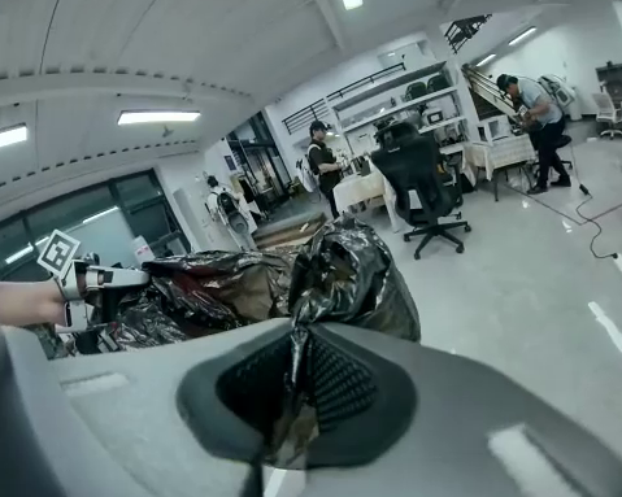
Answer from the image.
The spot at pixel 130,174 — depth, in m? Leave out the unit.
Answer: 2.806
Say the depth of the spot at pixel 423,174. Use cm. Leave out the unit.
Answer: 125.0
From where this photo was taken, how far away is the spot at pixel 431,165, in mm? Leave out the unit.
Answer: 1168
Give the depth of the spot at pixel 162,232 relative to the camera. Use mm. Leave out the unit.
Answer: 3393
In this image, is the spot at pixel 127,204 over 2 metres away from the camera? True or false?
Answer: true
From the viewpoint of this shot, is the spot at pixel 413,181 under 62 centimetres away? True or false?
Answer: false
